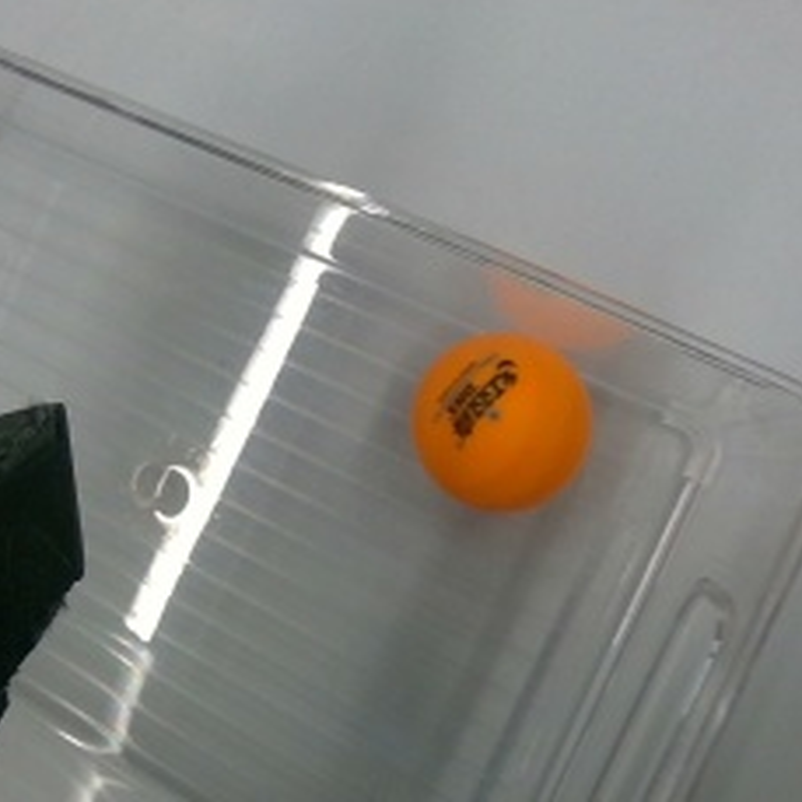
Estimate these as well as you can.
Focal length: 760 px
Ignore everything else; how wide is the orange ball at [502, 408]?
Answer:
3.9 centimeters
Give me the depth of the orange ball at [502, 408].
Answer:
15.7 centimeters
